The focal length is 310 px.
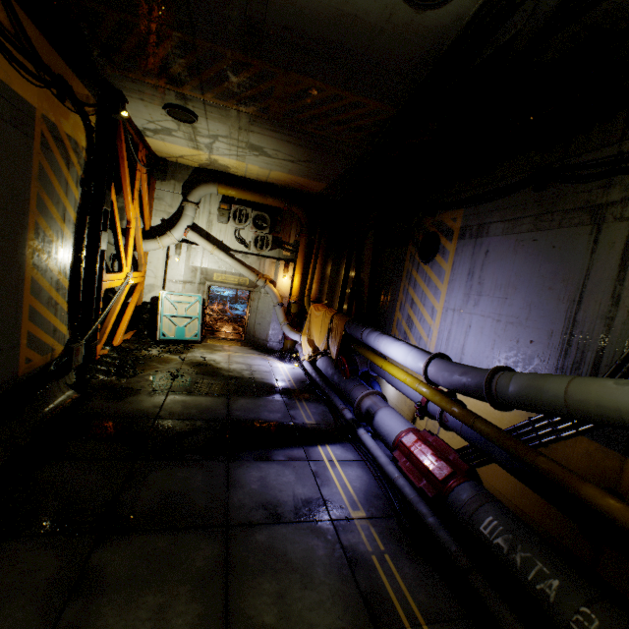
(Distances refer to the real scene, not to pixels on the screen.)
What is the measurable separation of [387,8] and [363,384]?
763 cm

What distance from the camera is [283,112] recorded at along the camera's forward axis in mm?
7344

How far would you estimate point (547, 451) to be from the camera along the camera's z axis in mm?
4730

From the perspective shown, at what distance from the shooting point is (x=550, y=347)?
4891mm

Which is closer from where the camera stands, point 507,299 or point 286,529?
point 286,529

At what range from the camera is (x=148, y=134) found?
10102 millimetres

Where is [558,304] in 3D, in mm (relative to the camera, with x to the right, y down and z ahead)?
(3777, -160, 4863)

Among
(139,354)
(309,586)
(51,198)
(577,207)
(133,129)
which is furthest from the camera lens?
(139,354)

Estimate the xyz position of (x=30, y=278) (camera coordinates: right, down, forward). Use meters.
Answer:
(-4.88, -0.62, 5.41)

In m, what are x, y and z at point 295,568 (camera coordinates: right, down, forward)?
(-0.23, 3.06, 3.79)

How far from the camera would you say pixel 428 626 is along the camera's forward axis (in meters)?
3.38

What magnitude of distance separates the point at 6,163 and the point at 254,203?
9.69 metres

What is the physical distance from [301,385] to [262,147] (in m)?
7.54

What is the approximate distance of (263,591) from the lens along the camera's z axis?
3459 millimetres

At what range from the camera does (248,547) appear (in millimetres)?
3961

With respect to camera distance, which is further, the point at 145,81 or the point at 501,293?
the point at 145,81

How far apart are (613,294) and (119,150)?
448 inches

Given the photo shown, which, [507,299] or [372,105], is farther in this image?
[372,105]

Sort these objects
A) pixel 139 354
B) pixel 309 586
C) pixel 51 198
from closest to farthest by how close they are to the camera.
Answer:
pixel 309 586
pixel 51 198
pixel 139 354

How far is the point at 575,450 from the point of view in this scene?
438 centimetres

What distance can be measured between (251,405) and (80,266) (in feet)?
16.6

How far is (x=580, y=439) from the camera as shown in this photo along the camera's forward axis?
434 cm

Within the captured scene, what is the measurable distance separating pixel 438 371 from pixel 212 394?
19.0ft
